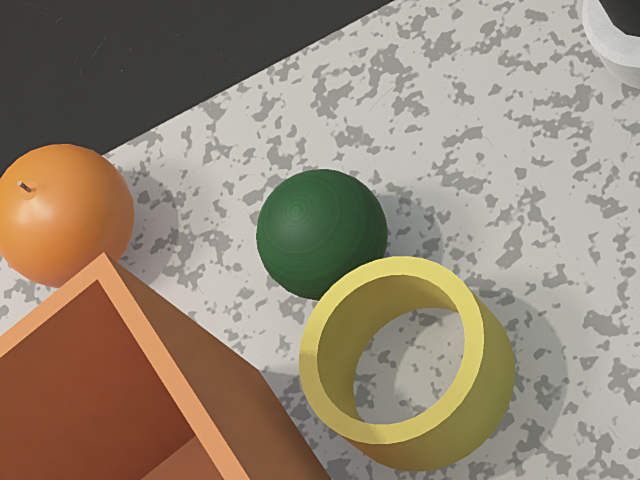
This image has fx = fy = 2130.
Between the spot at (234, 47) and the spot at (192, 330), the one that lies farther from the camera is the spot at (234, 47).
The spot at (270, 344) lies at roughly 43.5 inches from the camera.
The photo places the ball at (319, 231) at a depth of 41.1 inches.
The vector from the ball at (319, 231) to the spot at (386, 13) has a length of 6.5 inches.
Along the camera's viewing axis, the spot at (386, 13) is 45.4 inches out.
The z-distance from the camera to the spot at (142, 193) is 46.1 inches.
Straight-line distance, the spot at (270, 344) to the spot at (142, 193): 5.0 inches.
